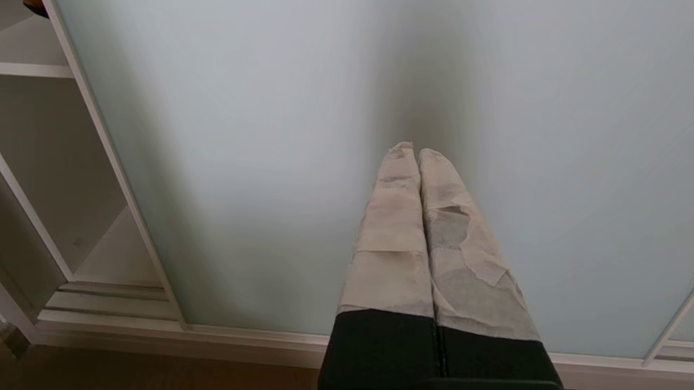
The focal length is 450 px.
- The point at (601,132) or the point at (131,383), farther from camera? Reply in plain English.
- It's the point at (131,383).
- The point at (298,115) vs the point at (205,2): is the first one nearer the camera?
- no
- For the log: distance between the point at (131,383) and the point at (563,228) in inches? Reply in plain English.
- 30.1 inches or so.
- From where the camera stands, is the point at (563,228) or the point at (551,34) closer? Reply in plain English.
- I'd say the point at (551,34).
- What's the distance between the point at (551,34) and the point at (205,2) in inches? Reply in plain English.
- Roughly 13.5 inches.
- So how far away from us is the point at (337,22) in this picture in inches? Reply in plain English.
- Roughly 17.6 inches from the viewpoint.
